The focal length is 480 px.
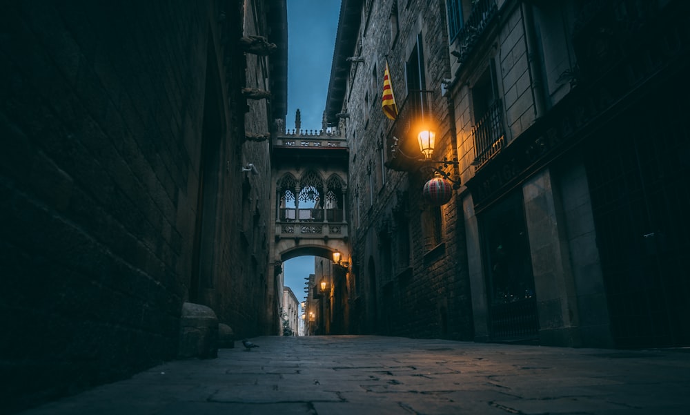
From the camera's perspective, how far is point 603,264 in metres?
5.49

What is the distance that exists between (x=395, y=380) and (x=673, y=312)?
3.31 m

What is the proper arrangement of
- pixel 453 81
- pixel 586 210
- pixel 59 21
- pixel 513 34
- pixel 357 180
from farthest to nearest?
pixel 357 180, pixel 453 81, pixel 513 34, pixel 586 210, pixel 59 21

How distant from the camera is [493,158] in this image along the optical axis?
25.3 feet

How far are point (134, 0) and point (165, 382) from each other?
7.50 feet

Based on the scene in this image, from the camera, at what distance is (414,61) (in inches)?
511

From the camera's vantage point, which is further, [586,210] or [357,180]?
[357,180]

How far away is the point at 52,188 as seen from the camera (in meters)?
1.95

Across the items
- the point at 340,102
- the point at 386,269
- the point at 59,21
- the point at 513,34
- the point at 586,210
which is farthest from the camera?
the point at 340,102

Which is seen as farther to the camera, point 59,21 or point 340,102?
point 340,102

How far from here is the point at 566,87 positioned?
609 centimetres

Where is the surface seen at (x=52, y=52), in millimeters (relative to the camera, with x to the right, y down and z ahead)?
(-1177, -621, 1913)

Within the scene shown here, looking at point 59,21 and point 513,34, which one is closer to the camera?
point 59,21

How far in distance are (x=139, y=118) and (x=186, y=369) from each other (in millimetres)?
1816

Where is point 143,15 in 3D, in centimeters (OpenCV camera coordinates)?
(-132, -126, 312)

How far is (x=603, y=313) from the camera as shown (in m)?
5.44

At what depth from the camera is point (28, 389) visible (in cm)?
181

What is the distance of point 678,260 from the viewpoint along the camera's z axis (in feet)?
14.8

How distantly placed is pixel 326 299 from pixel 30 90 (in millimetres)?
34739

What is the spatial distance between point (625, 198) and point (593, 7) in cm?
224

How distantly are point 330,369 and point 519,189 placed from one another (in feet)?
15.9

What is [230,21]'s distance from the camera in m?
7.86

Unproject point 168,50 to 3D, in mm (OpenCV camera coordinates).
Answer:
(-1435, -1270, 3859)
